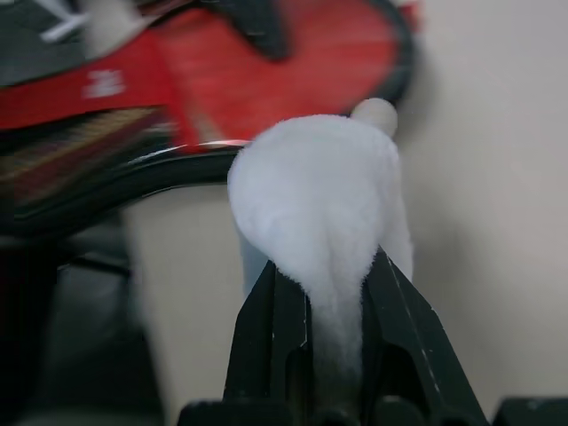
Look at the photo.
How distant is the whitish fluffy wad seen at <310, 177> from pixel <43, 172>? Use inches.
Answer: 7.4
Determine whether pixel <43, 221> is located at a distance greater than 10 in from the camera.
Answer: No
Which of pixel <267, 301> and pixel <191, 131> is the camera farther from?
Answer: pixel <191, 131>
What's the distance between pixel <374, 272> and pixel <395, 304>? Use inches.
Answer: 0.3
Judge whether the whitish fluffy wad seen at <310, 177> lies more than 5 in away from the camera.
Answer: No
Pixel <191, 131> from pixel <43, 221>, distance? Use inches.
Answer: 3.8
